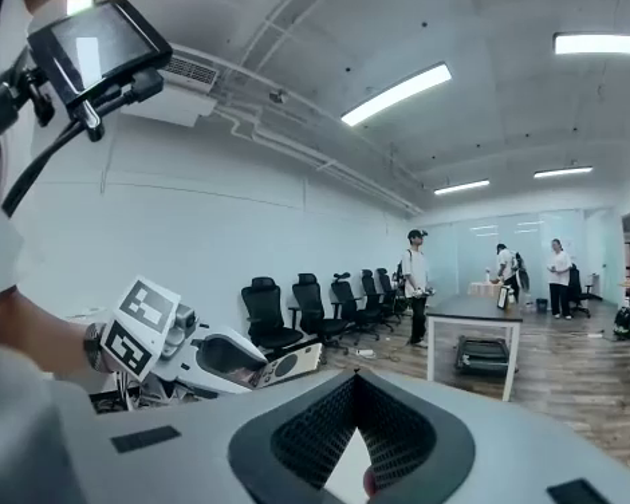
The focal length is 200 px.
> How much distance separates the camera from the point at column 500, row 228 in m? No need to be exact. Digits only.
3.7
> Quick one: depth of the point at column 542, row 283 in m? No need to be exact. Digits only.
2.8
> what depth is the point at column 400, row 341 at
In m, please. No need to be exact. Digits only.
2.8
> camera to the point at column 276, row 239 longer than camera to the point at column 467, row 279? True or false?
false
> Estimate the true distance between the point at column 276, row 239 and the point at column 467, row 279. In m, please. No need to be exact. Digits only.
4.7
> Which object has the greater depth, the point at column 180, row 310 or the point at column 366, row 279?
point at column 366, row 279
